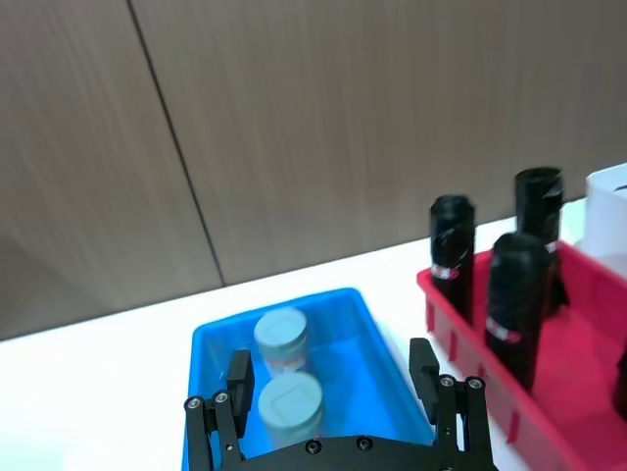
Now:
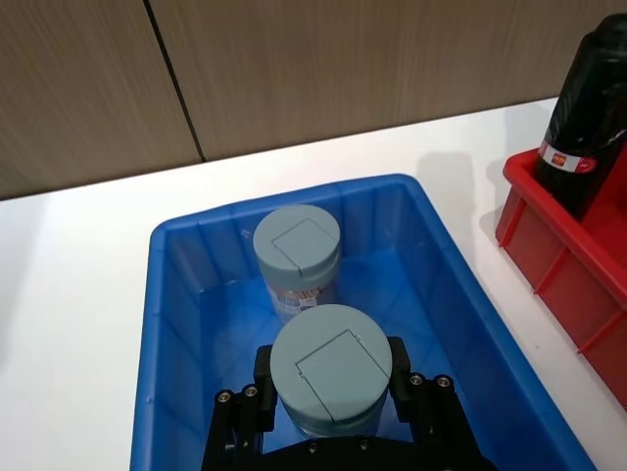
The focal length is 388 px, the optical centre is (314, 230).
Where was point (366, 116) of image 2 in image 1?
[340, 247]
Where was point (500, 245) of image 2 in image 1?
[429, 331]
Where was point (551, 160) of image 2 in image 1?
[435, 272]
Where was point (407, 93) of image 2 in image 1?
[367, 230]
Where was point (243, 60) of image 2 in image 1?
[251, 218]
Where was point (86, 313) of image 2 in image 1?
[142, 395]
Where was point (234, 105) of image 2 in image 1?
[246, 247]
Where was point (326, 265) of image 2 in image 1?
[297, 342]
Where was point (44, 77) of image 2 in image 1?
[126, 237]
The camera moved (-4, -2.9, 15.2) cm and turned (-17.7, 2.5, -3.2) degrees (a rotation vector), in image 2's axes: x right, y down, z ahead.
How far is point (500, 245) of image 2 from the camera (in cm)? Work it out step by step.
Match in image 1: (429, 331)
Lens distortion: small
Without the rotation = (429, 331) rotated by (17.7, -2.5, 3.2) degrees = (405, 214)
Disparity in x = 405 - 500 = -95 px
Pixels from centre = 405 - 314 = 91 px
Depth = (focal length × move right - pixels from centre × move ahead) / disparity = (388 × (-4) - 91 × 15.2) / (-95) = (-1552 - 1383.2) / (-95) = -2935.2 / (-95) = 30.9 cm
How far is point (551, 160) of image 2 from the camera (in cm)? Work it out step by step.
Match in image 1: (435, 272)
Lens distortion: small
Without the rotation = (435, 272) rotated by (17.7, -2.5, 3.2) degrees = (419, 157)
Disparity in x = 419 - 551 = -132 px
Pixels from centre = 419 - 314 = 105 px
Depth = (focal length × move right - pixels from centre × move ahead) / disparity = (388 × (-4) - 105 × 15.2) / (-132) = (-1552 - 1596) / (-132) = -3148 / (-132) = 23.8 cm
